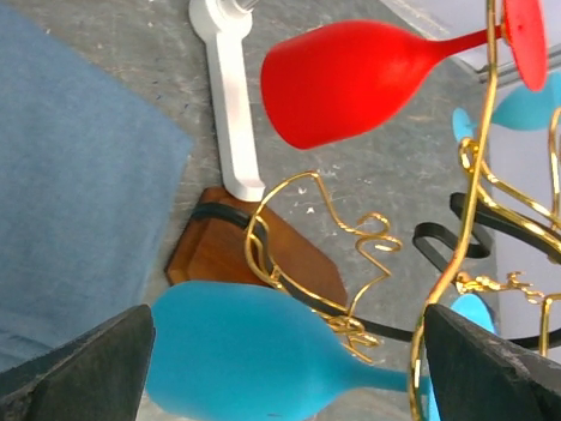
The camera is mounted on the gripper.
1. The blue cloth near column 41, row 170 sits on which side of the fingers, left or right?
Left.
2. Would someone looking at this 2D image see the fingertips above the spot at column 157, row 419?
Yes.
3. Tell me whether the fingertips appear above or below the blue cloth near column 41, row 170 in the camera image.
Below.
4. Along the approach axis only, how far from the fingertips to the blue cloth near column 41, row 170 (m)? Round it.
0.17 m.
